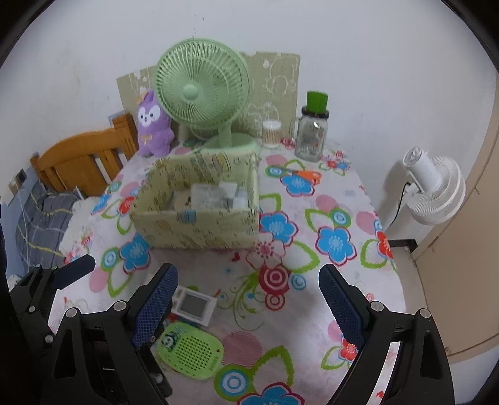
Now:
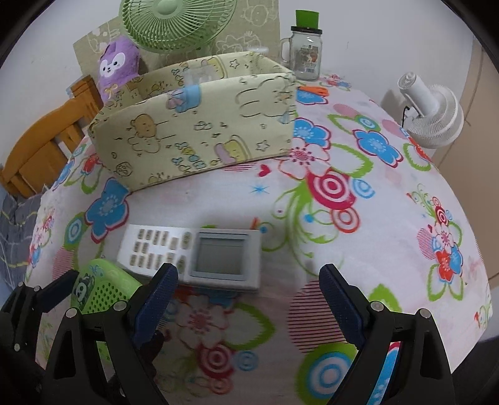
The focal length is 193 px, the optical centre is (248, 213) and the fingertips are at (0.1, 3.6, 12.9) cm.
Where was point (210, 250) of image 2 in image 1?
[190, 301]
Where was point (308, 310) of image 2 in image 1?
[232, 344]
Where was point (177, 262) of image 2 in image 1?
[173, 302]
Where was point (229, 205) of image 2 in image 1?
[208, 276]
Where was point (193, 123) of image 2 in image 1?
[192, 229]
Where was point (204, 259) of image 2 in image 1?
[185, 305]
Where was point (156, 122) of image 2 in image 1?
[170, 225]
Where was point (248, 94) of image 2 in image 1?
[224, 220]
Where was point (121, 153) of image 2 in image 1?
[149, 231]
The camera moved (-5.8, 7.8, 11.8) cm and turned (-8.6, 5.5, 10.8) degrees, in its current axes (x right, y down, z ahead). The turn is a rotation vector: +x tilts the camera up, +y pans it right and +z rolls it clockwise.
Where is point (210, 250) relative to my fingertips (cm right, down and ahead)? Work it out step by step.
In image 1: (190, 301)
Lens distortion: too large to triangulate
Estimated depth ≈ 13.7 cm
Right of the camera = (x − centre x) × depth ÷ focal length = (210 − 248) × 13.7 ÷ 193 = -2.7 cm
Down from the camera = (y − centre y) × depth ÷ focal length = (250 − 213) × 13.7 ÷ 193 = 2.6 cm
From the fingertips = (right, down, depth) − fingertips = (-2.7, 2.6, 13.7) − (0.1, 3.6, 12.9) = (-2.8, -1.0, 0.8) cm
Between the fingers? maybe
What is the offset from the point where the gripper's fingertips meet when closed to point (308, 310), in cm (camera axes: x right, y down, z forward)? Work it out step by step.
In image 1: (232, 344)
Lens distortion: too large to triangulate
Estimated depth ≈ 12.5 cm
Right of the camera ≈ 4.5 cm
Down from the camera ≈ 7.2 cm
From the fingertips = (right, down, depth) − fingertips = (4.5, 7.2, 12.5) − (0.1, 3.6, 12.9) = (4.4, 3.6, -0.4) cm
Between the fingers? no
